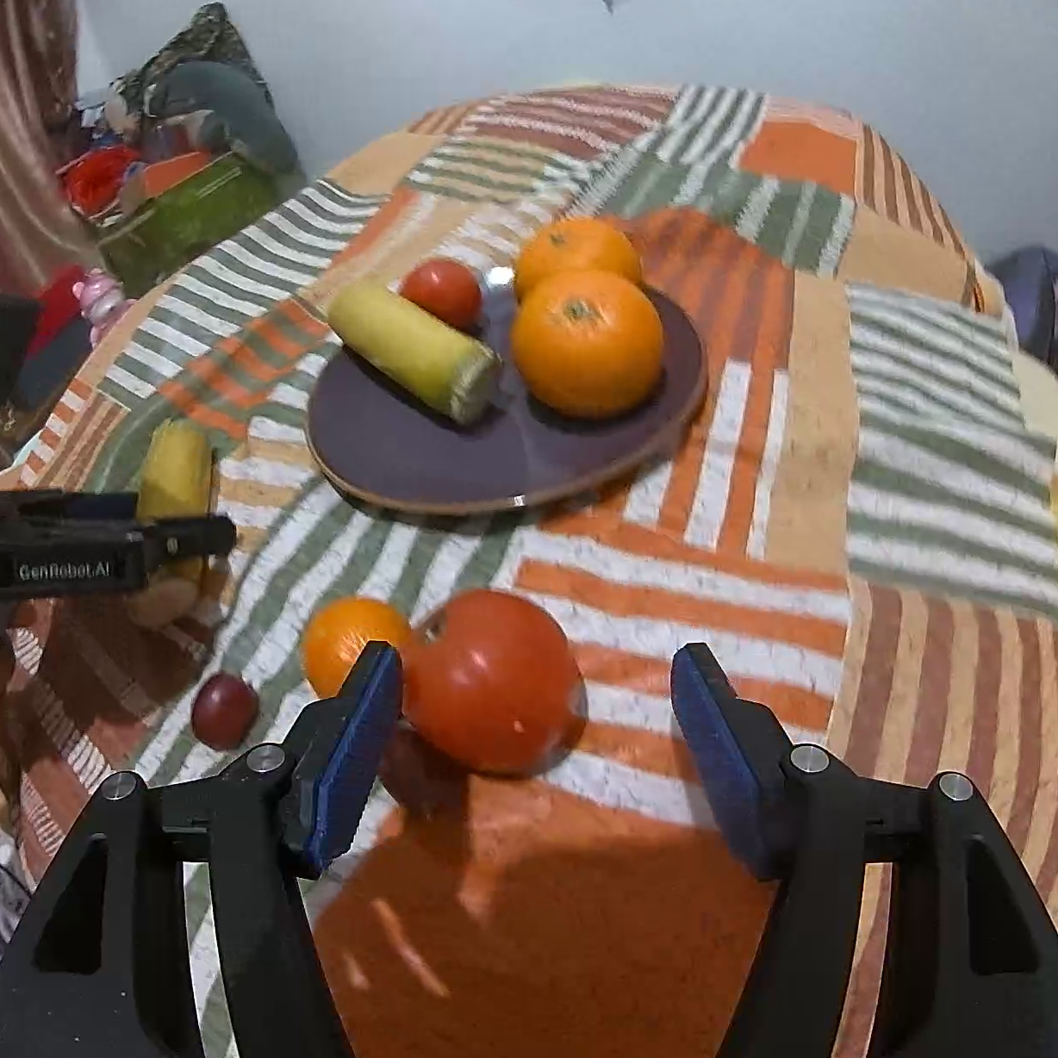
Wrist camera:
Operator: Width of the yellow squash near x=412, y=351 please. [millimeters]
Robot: Something like 36 mm.
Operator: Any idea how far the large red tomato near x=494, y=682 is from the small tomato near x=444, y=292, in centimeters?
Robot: I'd say 21.1 cm.
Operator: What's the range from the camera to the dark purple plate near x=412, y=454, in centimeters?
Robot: Its depth is about 22.5 cm.
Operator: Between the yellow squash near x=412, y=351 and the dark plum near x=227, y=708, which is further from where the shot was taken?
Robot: The yellow squash, I'd say.
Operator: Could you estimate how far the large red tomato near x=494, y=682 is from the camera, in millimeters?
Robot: Looks like 120 mm.
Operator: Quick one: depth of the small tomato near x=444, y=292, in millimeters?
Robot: Close to 256 mm.
